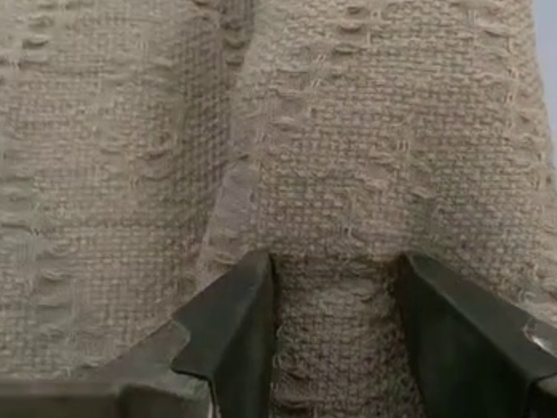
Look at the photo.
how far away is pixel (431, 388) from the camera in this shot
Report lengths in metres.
The camera is 0.088m from pixel (431, 388).
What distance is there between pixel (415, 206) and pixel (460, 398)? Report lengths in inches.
~1.5in
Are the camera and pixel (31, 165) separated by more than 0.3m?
no
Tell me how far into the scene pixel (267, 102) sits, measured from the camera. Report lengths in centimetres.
It's roughly 10.9cm from the lens.
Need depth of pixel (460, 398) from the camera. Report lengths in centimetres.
Somewhere near 7.6cm.
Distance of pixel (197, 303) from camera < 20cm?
yes
